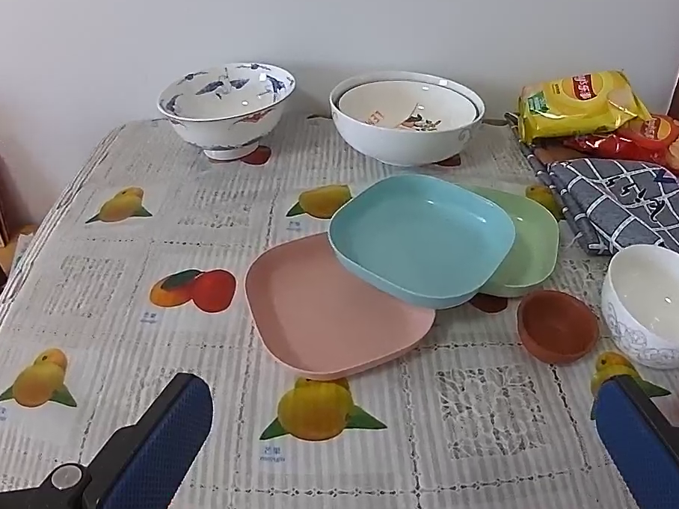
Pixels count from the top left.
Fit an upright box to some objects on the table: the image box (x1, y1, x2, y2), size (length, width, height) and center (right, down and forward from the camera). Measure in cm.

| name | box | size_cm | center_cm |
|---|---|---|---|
| small brown bowl | [517, 290, 599, 364] | [7.1, 6.6, 2.8] | [17.2, 6.6, 34.7] |

